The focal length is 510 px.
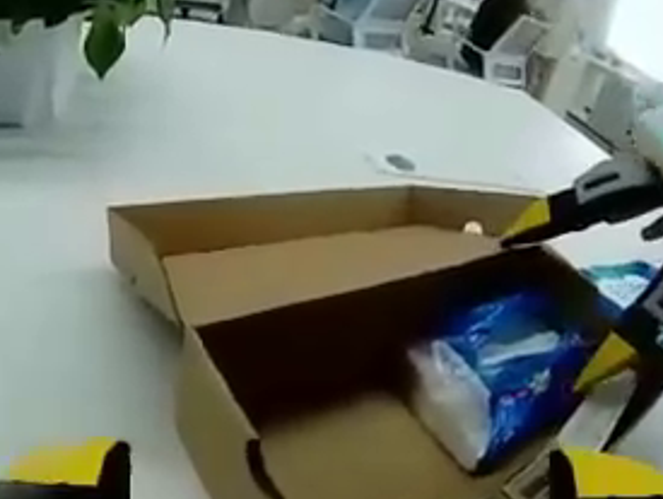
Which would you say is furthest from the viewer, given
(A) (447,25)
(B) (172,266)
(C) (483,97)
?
(A) (447,25)

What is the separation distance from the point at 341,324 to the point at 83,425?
161mm

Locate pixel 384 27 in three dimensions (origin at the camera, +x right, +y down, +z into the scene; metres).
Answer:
(0.288, -1.206, 2.576)

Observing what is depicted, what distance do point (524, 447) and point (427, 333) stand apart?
0.356ft

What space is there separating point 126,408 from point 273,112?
49.2cm

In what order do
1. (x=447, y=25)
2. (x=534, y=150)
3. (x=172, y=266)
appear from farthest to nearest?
(x=447, y=25), (x=534, y=150), (x=172, y=266)

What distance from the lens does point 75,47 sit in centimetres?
48.2

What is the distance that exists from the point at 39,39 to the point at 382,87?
2.100 ft

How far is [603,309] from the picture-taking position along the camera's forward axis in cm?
34.7

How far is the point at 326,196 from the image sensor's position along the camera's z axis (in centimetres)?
43.6

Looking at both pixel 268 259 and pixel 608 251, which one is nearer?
pixel 268 259

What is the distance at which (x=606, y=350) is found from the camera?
27.7cm

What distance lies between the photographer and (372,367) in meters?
0.337

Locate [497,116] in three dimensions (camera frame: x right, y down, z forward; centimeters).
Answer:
(34.6, -27.2, 99.1)

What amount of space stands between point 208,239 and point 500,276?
22.2 centimetres

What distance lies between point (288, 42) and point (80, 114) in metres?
0.583

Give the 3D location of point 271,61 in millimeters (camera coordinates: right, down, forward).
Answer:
(-109, -334, 860)

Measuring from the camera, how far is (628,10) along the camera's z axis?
4216 mm

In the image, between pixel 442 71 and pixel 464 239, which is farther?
pixel 442 71

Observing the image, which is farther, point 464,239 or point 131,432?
point 464,239

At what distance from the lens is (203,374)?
0.210m

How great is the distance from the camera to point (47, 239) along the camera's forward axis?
35.8cm

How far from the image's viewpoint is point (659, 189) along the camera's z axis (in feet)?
0.880
